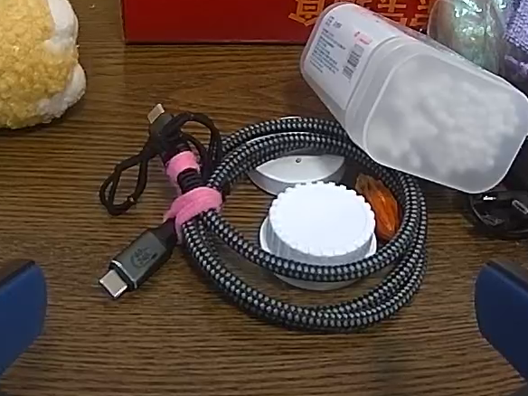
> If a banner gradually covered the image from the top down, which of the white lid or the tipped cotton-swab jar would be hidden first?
The tipped cotton-swab jar.
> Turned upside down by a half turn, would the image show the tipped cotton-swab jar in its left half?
Yes.
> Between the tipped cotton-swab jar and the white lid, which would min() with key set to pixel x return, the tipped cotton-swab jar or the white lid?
The white lid.
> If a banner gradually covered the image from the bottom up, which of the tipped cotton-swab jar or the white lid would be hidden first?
The white lid.
